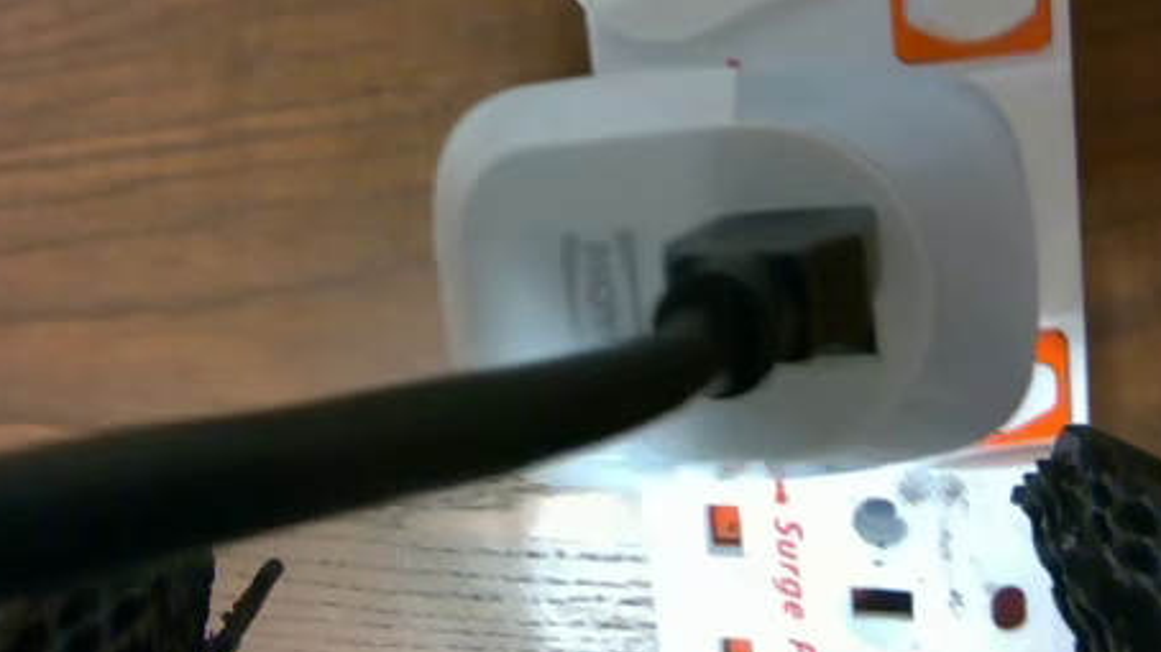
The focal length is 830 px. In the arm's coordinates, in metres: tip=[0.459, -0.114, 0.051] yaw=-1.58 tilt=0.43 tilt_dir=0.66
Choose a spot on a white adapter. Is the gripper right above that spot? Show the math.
White adapter: pixel (592, 164)
Where the gripper would land: (684, 387)
Gap right in the picture ≈ 0.001 m
Gap up in the picture ≈ 0.042 m
Picture right, in the arm's axes = (cos(yaw), sin(yaw)) = (cos(-1.58), sin(-1.58)) = (-0.009, -1.000)
Picture up, in the arm's axes = (-sin(yaw), cos(yaw)) = (1.000, -0.009)
Move = gap right × picture right + gap up × picture up = 0.001 × (-0.009, -1.000) + 0.042 × (1.000, -0.009) = (0.042, -0.001) m
Target = tip + move = (0.459, -0.114) + (0.042, -0.001) = (0.501, -0.115) m
Distance to move = √(0.042² + (-0.001)²) = 0.042 m
Lined up (within 0.02 m)? 0.042 ≥ 0.02, so no
